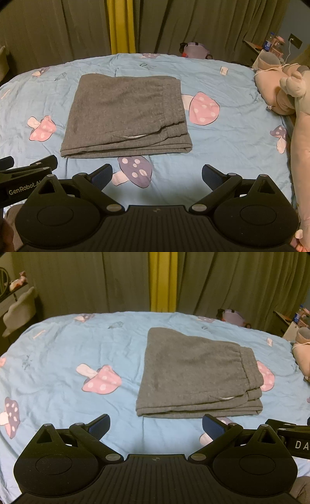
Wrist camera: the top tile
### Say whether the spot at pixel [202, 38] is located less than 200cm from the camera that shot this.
yes

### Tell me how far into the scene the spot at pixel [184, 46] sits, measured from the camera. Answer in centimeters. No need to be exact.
about 113cm

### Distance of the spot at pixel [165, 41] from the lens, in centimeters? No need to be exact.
about 114cm

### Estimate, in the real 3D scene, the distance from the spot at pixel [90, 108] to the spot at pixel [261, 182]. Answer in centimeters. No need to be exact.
about 41cm

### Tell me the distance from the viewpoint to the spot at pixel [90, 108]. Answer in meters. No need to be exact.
about 0.37m

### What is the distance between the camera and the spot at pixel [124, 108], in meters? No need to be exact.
about 0.36m

